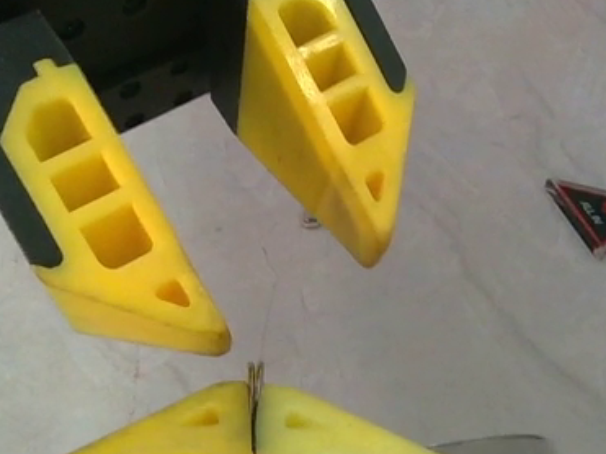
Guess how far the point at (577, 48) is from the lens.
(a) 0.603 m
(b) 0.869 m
(a) 0.603 m
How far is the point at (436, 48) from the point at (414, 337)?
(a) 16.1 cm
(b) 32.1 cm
(b) 32.1 cm
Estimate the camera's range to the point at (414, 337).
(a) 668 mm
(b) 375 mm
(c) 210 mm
(b) 375 mm
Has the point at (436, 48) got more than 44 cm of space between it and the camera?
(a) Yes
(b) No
(a) Yes
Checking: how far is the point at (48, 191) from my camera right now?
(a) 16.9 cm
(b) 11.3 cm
(b) 11.3 cm
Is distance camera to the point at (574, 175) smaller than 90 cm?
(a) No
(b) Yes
(b) Yes
